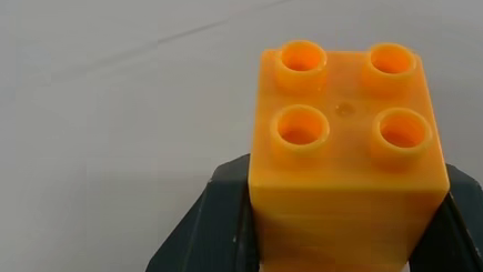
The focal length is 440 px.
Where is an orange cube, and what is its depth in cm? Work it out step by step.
Pixel: (345, 157)
Edge pixels: (251, 160), (443, 160)
Span in the image = 443 − 251 = 192 px
Actual span ≈ 3.2 cm
Distance from the camera = focal length × actual span ÷ span in the image = 440 × 3.2 ÷ 192 = 7.3 cm
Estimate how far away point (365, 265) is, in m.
0.09
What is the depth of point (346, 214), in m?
0.07
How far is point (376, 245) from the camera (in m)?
0.08
